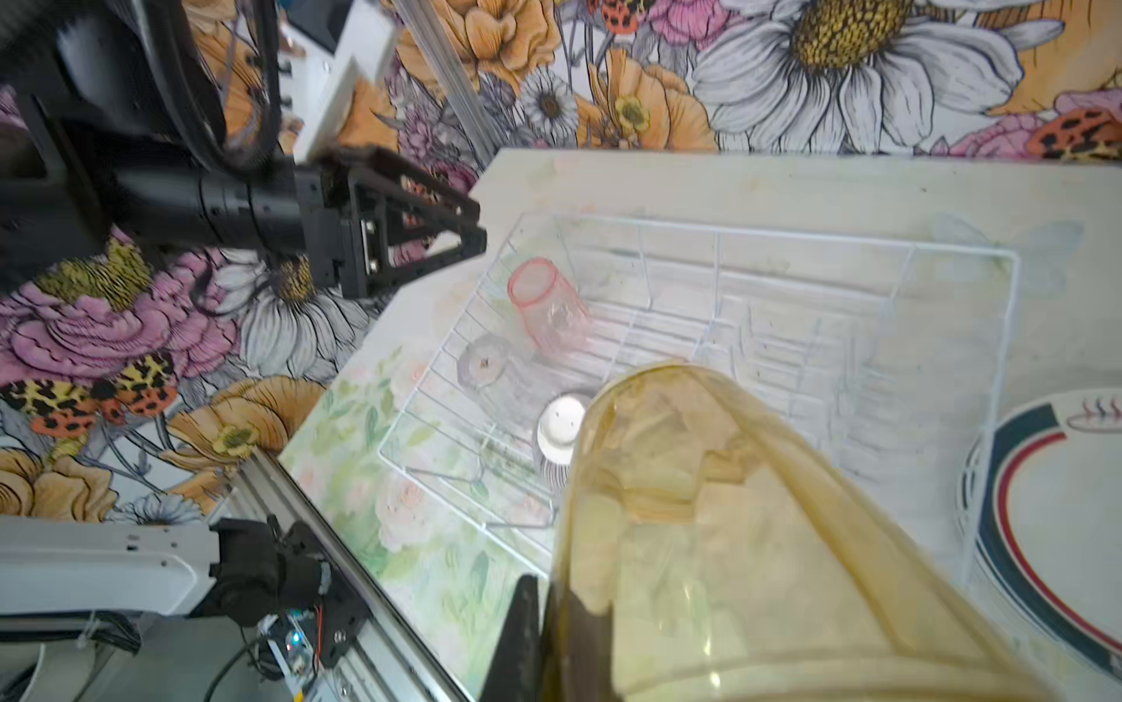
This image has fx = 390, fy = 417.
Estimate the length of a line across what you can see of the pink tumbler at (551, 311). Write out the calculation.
Actual size ≈ 12.9 cm
Opposite edges: (520, 265), (574, 346)
Size in the image = √((574 - 520)² + (346 - 265)²) = 97 px
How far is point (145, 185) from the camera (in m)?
0.216
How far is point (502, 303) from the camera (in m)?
0.611
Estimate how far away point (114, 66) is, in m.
0.186
